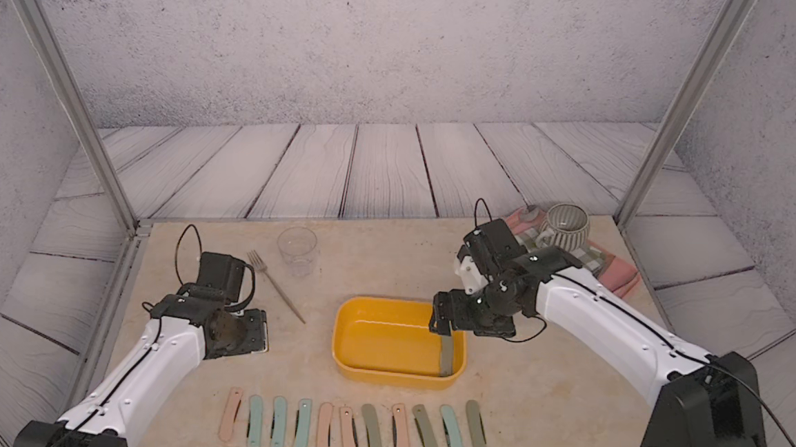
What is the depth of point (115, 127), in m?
1.079
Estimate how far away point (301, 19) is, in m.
0.918
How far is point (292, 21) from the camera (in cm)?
91.8
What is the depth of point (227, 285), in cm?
71.2
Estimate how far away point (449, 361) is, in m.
0.983
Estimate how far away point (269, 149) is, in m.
1.125
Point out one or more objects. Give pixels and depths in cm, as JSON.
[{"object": "pink folding knife", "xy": [235, 392], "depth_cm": 94.7}, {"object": "yellow plastic storage box", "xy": [381, 342], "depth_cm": 102.4}, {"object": "sage folding knife", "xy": [472, 410], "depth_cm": 93.0}, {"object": "teal folding knife", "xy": [453, 434], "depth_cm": 89.2}, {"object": "grey green folding knife", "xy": [421, 420], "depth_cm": 91.8}, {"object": "olive green folding knife", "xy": [369, 421], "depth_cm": 91.9}]
